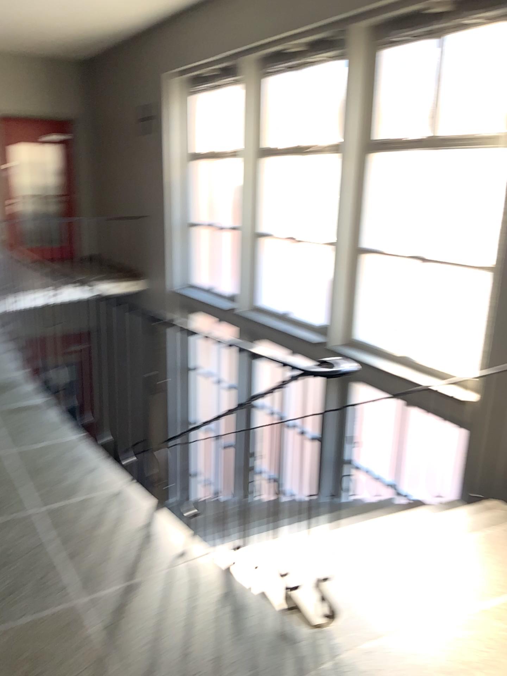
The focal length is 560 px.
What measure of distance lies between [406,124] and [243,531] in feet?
11.2

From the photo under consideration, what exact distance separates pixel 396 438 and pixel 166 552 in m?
2.94

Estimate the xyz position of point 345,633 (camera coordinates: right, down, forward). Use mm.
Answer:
(307, 1001, 1897)

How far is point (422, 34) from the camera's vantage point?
420cm

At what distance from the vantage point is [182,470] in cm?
244

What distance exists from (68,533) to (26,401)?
1.62 m

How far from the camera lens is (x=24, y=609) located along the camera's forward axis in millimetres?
1977

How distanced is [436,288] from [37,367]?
9.75 ft

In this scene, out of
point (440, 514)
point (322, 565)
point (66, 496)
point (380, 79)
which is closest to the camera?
point (322, 565)

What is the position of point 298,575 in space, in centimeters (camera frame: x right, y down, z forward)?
(17, 94, 221)

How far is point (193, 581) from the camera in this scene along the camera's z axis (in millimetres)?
2131

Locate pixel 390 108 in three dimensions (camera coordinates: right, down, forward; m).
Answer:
(1.12, -1.87, 4.64)

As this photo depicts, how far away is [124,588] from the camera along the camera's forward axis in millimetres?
2092

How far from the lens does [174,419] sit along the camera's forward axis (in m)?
2.38

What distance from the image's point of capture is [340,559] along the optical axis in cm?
231

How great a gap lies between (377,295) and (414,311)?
37cm

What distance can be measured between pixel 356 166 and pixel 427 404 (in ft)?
6.70

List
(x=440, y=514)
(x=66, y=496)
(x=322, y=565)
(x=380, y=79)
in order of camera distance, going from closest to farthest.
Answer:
(x=322, y=565) → (x=66, y=496) → (x=440, y=514) → (x=380, y=79)

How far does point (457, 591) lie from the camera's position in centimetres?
211

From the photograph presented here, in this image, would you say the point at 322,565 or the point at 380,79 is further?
the point at 380,79

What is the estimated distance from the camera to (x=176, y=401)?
93.1 inches

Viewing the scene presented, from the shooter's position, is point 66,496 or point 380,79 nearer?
point 66,496

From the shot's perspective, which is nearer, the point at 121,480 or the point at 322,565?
the point at 322,565
